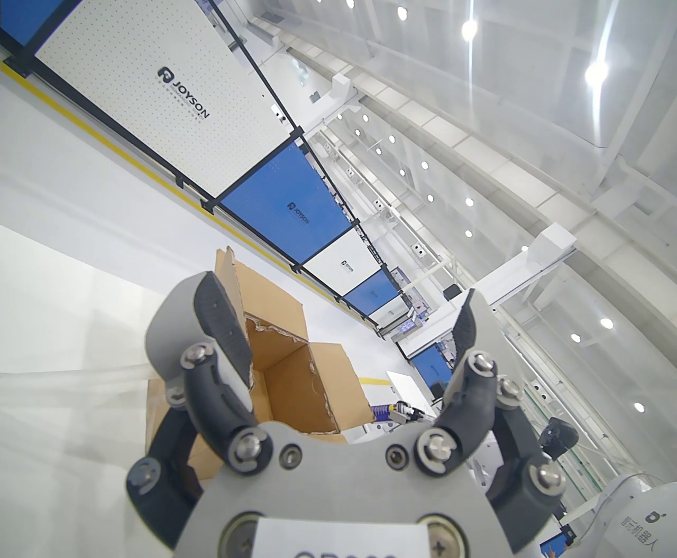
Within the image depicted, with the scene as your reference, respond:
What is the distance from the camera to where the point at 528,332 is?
7.471 metres

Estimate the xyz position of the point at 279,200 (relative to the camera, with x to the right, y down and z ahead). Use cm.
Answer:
(-71.5, -88.0, 276.9)

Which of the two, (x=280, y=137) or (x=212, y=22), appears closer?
(x=212, y=22)

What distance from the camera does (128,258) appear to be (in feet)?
4.261

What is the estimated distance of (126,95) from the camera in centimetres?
159.3

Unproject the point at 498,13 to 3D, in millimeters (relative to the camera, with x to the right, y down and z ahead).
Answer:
(2990, -5200, 4387)

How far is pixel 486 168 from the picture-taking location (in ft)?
21.541

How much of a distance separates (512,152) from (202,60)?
23.666 feet

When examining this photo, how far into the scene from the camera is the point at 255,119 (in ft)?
6.835

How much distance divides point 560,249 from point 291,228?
616.1 cm

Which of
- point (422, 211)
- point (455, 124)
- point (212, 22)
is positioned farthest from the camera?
point (422, 211)

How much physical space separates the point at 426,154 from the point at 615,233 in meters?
5.302

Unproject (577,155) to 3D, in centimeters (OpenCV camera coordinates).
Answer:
(509.2, -273.3, 515.7)

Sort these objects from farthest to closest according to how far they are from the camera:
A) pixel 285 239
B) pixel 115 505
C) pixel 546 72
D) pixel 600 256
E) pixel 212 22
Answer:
pixel 600 256 > pixel 546 72 > pixel 285 239 > pixel 212 22 > pixel 115 505

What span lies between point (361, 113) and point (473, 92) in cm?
378.4

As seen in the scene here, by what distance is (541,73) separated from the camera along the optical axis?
460.2 cm

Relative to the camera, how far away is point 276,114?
7.042ft

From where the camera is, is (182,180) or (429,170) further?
(429,170)

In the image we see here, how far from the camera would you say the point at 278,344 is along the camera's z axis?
2.041 feet

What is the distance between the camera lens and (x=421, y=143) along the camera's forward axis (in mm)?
7751

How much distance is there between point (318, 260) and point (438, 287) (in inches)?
198.01

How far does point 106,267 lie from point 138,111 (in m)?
1.313

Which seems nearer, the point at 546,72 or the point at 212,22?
the point at 212,22
